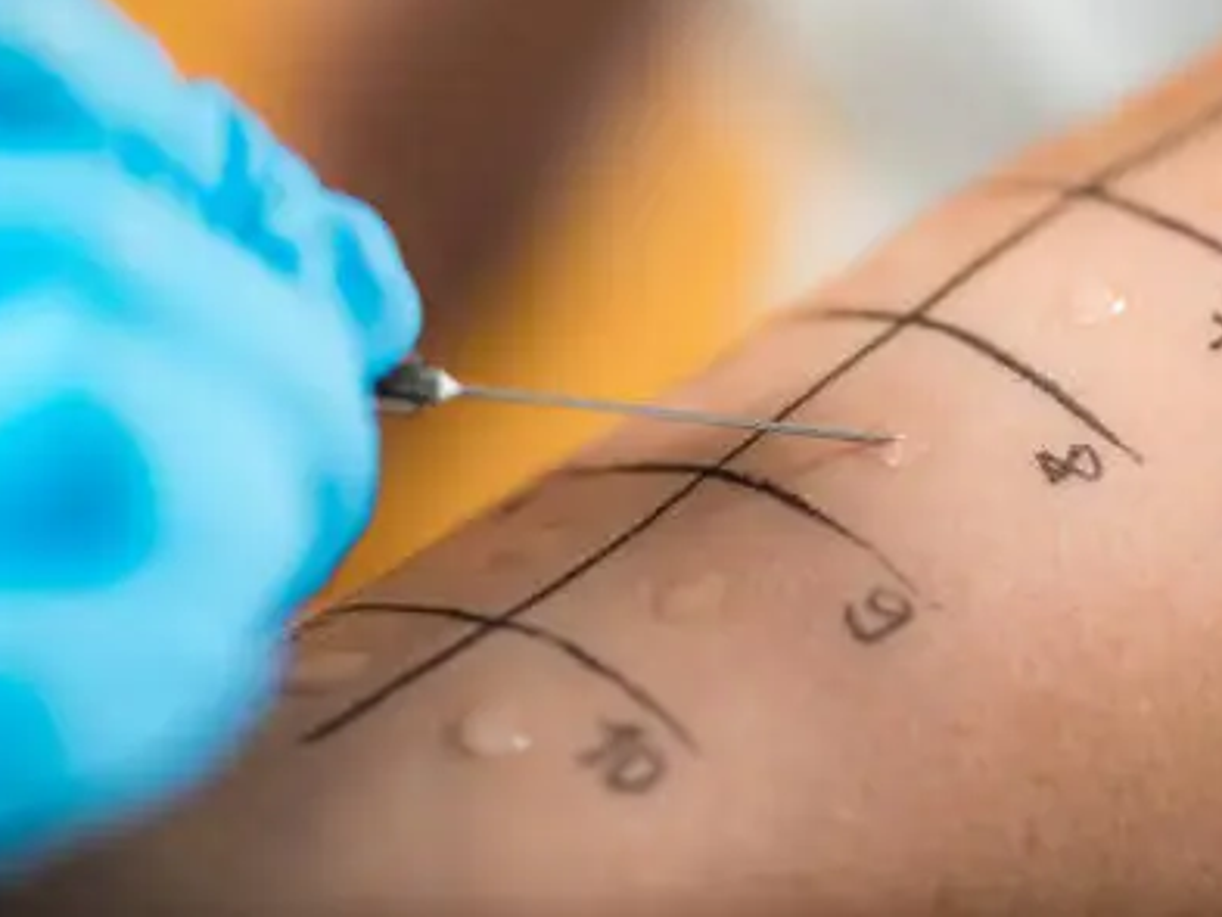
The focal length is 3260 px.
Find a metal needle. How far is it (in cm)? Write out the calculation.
Location: (446, 387)
Edge pixels: (377, 387), (893, 436)
Size in the image = sqrt((893 - 377)**2 + (436 - 387)**2) = 518 px
Physical size ~ 3.7 cm
Depth = focal length * physical size / size in the image = 3260 * 3.7 / 518 = 23.3 cm
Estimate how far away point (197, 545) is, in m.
0.206
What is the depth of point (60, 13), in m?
0.208
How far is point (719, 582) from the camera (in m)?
0.233
